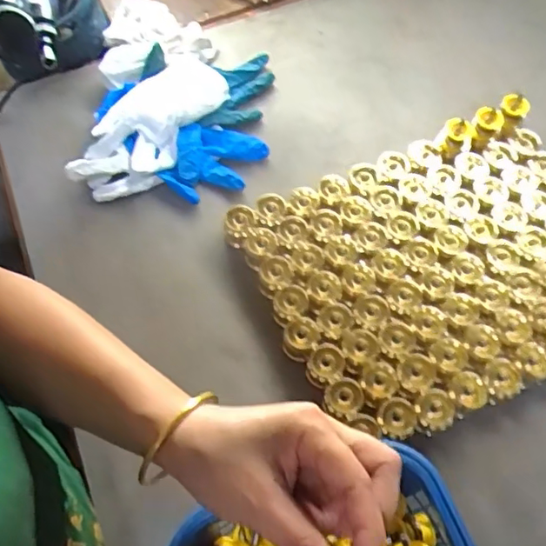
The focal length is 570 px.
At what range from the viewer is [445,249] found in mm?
526

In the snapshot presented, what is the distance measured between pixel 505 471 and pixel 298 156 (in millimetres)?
352

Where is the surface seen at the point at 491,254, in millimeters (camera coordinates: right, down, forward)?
(199, -17, 518)

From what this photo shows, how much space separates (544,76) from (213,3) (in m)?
0.396

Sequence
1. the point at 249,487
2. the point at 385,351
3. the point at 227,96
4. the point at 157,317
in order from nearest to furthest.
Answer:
the point at 249,487 → the point at 385,351 → the point at 157,317 → the point at 227,96

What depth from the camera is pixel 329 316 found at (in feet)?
1.623

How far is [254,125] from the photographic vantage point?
60.7 centimetres

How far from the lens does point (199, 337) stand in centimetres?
53.2

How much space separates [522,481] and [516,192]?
0.266m

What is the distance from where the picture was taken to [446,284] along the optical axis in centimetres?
50.9

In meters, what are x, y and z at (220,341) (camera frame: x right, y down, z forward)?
(-0.049, 0.063, 0.528)

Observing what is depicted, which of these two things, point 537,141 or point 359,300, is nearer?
point 359,300

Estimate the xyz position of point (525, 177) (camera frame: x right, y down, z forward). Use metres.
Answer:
(0.249, -0.094, 0.560)

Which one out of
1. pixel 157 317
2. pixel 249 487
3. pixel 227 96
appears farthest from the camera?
pixel 227 96

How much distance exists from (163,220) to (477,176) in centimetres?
31.0

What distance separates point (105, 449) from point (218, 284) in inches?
6.84

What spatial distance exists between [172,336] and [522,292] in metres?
0.319

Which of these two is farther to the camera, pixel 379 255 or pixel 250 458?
pixel 379 255

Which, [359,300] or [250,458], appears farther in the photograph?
[359,300]

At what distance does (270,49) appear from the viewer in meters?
0.636

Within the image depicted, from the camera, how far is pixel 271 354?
1.697 feet

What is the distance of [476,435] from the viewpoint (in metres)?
0.473

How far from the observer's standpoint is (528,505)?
454 millimetres
